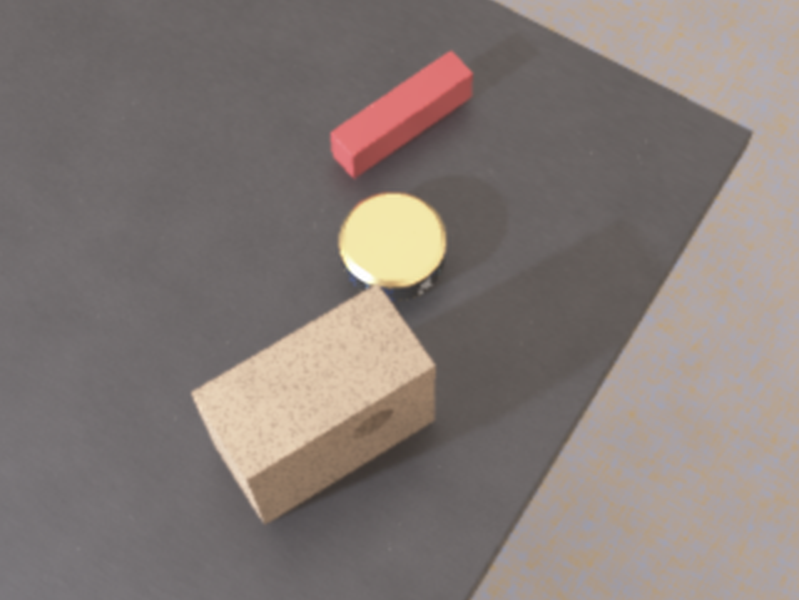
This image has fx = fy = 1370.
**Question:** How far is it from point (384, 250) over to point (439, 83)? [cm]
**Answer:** 16.1

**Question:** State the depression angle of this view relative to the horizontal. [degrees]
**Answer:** 65

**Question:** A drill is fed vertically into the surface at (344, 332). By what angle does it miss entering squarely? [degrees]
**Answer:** 0

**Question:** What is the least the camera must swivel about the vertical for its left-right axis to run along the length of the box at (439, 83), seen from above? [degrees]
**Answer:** 38

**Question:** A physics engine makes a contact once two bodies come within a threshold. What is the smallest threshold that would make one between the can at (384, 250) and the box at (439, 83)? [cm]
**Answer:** 3.8

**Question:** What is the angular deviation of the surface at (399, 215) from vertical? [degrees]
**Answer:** 90

